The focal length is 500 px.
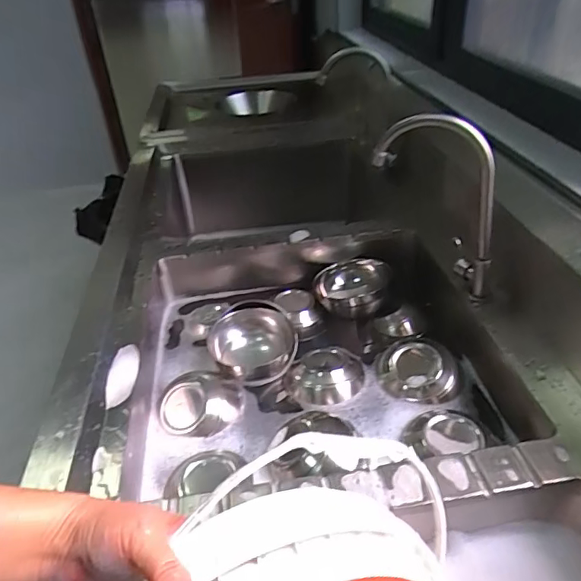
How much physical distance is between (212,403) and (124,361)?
144 mm

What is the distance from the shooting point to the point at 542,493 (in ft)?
1.771

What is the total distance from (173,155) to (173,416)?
2.871ft

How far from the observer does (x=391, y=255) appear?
104.2 cm

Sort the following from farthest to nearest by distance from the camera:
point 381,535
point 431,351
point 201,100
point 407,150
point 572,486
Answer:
point 201,100 → point 407,150 → point 431,351 → point 572,486 → point 381,535

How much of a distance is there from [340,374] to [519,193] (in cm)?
39.2

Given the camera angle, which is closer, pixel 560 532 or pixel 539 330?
pixel 560 532

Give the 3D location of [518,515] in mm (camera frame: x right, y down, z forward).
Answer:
(260, 257, 566)

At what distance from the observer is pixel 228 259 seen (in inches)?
39.11

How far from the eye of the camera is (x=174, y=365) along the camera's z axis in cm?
84.2

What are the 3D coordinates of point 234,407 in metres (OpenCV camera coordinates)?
(-0.088, 0.183, 0.779)

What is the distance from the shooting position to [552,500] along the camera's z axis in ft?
1.797

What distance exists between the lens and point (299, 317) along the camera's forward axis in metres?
0.917

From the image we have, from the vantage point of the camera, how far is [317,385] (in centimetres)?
76.8

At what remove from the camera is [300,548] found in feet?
1.023

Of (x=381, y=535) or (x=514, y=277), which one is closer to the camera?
(x=381, y=535)

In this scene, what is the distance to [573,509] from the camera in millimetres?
559

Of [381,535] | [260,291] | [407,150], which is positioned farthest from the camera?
[407,150]

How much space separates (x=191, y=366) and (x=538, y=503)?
539 millimetres

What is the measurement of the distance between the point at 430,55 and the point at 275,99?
2.928 ft

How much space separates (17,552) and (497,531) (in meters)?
0.500

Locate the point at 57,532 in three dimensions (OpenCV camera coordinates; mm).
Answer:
(-151, 157, 322)

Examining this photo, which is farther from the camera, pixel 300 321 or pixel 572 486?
pixel 300 321
